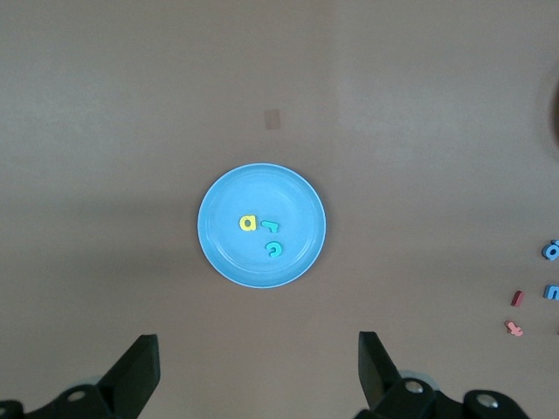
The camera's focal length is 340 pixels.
### After a 20 cm push forward along its pointing axis, is the end effector still shy of the blue plate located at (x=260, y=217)?
yep

### how far to strafe and how far to raise or lower to aim at the blue plate
Reply in plain English.
You point straight at the blue plate after moving 2.5 cm left and 2.2 cm up.

